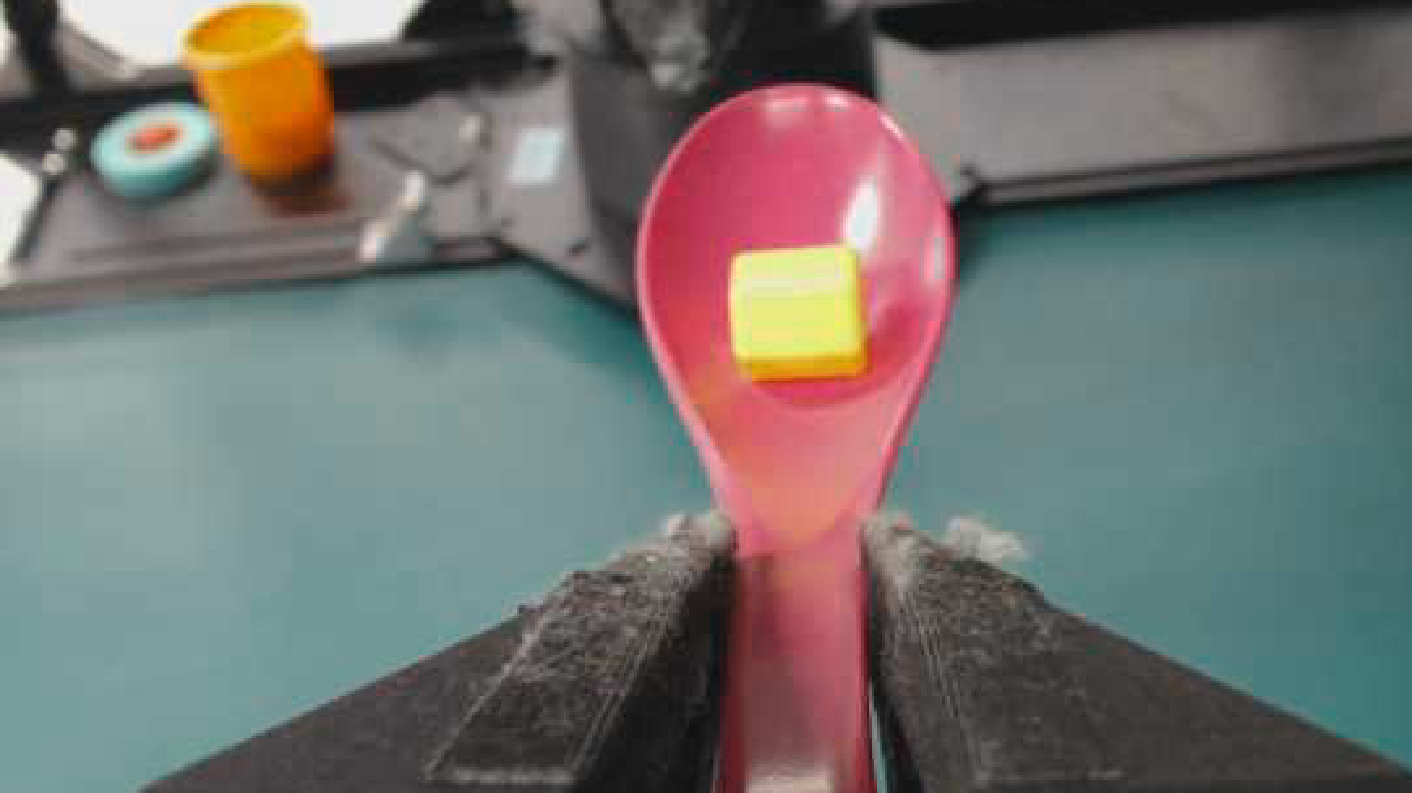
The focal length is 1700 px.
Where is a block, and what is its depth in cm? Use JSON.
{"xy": [797, 311], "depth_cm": 18.5}
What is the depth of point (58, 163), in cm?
80.5
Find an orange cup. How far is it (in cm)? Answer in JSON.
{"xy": [259, 87], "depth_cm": 75.4}
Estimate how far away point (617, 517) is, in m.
0.594
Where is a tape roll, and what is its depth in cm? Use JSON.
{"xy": [157, 147], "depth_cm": 79.7}
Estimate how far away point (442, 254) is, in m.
0.708
